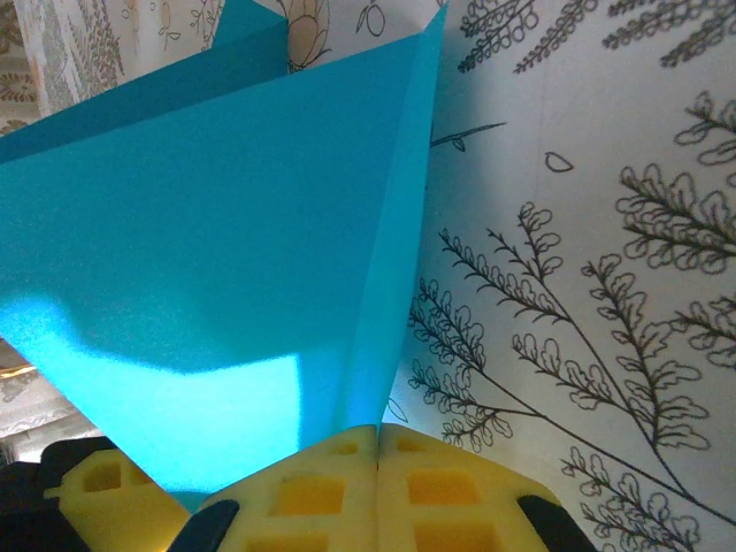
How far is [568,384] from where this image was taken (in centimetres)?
6.8

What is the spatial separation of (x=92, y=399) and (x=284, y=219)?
0.067 metres

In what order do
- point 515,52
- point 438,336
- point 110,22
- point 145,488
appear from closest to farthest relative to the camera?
1. point 515,52
2. point 438,336
3. point 145,488
4. point 110,22

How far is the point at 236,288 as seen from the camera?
91 mm

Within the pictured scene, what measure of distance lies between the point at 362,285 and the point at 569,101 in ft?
0.152

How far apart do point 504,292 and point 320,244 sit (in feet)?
0.113

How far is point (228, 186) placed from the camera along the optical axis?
0.084m

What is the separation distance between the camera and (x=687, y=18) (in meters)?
0.048

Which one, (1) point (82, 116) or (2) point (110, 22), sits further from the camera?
(2) point (110, 22)

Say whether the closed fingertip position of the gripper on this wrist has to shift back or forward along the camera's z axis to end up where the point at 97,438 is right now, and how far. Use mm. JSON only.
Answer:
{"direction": "forward", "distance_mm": 53}

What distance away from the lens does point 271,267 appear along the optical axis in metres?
0.088

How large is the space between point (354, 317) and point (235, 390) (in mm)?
34

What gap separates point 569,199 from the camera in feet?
0.202

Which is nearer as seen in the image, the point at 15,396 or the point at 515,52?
the point at 515,52

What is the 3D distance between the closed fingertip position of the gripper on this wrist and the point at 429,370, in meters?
0.020

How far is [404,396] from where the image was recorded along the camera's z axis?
99mm

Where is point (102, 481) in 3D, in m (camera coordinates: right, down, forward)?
(-0.083, 0.064, 0.138)

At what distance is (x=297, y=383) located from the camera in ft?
0.319

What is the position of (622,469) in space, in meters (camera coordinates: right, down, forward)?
(0.036, 0.028, 0.064)

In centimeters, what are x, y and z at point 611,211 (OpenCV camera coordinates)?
(3.1, -0.8, 5.8)

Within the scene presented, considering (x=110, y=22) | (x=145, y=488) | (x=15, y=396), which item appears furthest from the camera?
(x=15, y=396)

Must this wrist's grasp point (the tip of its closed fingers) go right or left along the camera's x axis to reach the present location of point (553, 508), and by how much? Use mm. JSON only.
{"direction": "right", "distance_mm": 23}

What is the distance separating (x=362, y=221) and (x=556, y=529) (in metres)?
0.055

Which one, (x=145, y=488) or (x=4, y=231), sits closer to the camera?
(x=4, y=231)

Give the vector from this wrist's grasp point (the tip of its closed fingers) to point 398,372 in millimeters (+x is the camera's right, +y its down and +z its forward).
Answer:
(5, -14, 6)

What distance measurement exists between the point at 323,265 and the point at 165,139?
38mm

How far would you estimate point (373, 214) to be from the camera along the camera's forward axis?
0.081m
